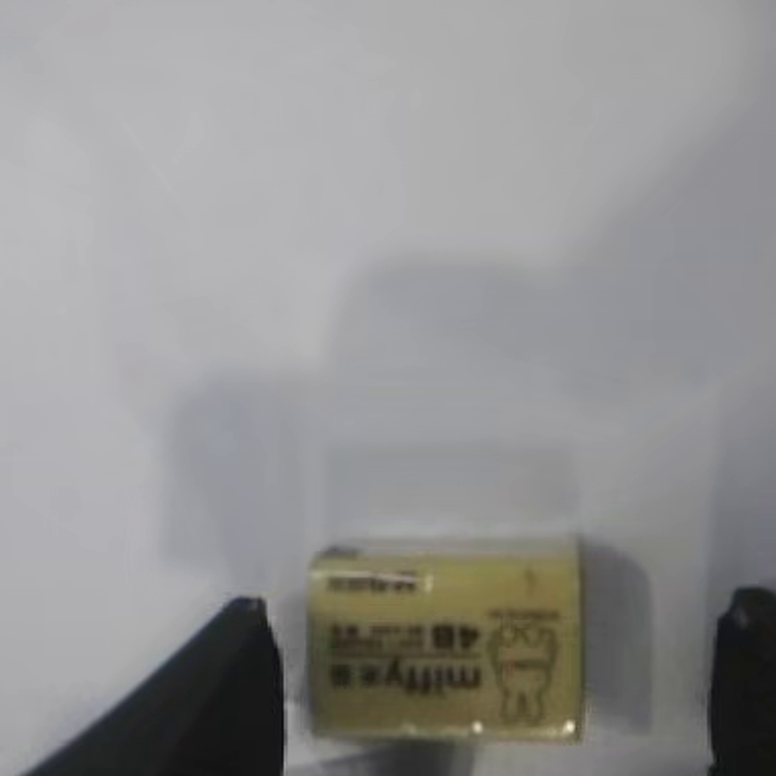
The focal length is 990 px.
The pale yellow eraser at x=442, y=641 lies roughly 0.01 m from the fingertips.
